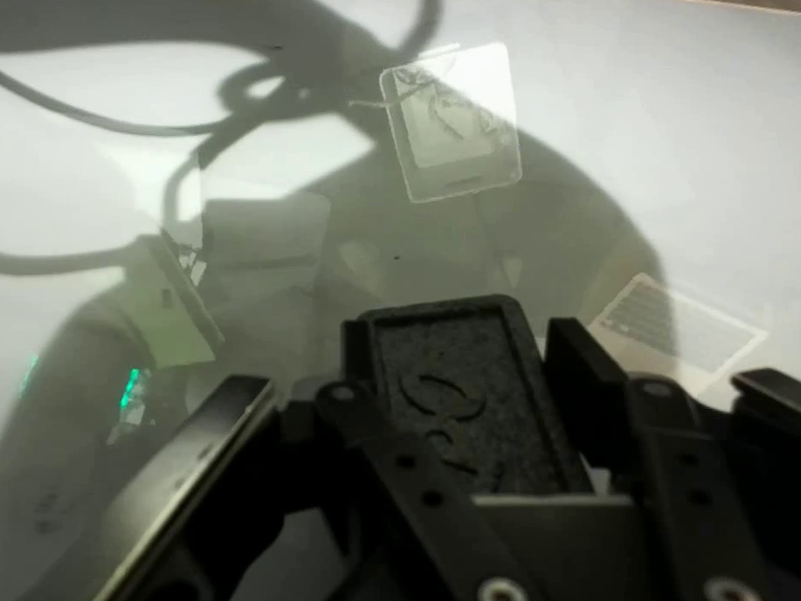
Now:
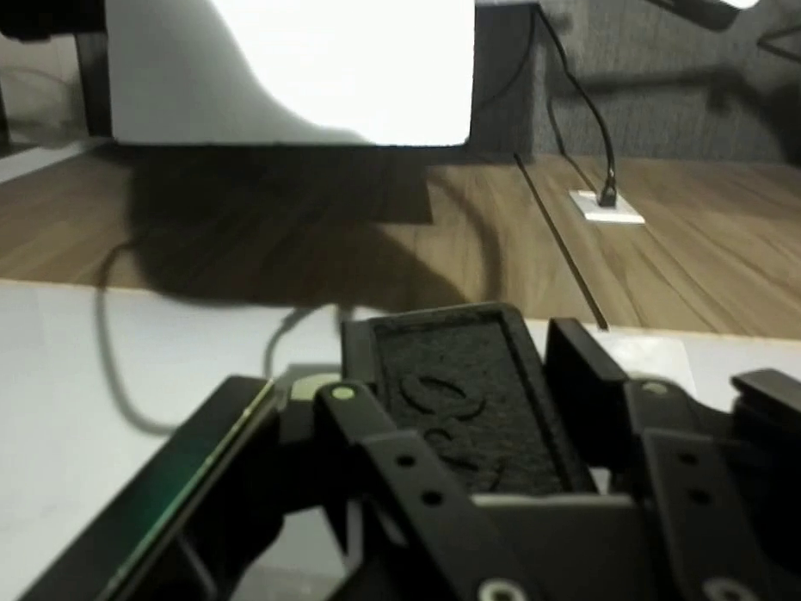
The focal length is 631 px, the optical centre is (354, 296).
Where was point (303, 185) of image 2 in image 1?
out of view
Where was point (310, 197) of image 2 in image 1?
out of view
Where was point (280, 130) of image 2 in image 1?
out of view
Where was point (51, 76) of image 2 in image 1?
out of view
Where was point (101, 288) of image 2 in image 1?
out of view
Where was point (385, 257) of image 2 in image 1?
out of view
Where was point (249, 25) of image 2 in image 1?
out of view
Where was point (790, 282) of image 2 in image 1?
out of view
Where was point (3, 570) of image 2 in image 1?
out of view
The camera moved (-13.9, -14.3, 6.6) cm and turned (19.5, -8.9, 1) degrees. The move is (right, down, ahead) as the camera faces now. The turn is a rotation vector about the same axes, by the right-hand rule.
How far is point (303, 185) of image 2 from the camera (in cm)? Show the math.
Match in image 1: out of view, so can't triangulate
Depth ~ 110.4 cm
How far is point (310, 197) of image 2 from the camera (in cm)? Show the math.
Match in image 1: out of view, so can't triangulate
Depth ~ 103.1 cm
